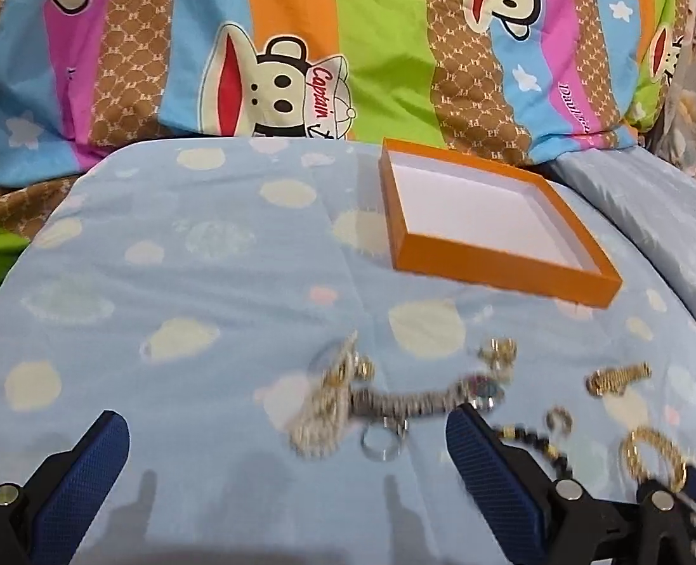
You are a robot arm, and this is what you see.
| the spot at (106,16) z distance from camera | 16 inches. |
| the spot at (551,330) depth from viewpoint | 10 inches. |
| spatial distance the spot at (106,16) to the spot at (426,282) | 23 inches. |
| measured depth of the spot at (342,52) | 19 inches. |
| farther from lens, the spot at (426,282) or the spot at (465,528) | The spot at (426,282). |
